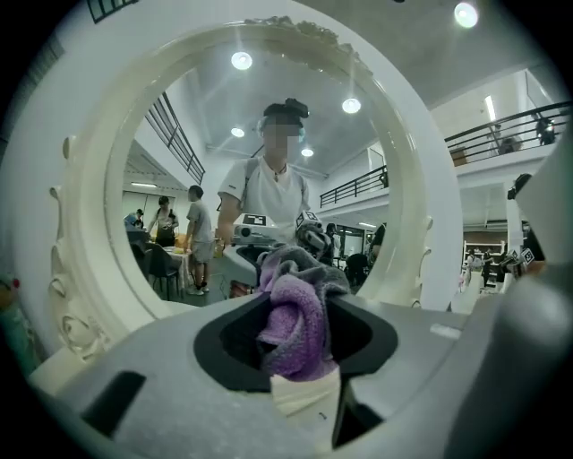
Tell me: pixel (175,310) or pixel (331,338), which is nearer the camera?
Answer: pixel (331,338)
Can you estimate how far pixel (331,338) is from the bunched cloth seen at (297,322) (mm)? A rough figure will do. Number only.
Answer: 31
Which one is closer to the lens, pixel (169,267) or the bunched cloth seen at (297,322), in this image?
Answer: bunched cloth seen at (297,322)
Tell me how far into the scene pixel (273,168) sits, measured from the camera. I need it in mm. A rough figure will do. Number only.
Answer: 608
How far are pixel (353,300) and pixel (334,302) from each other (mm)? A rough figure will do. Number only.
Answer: 14
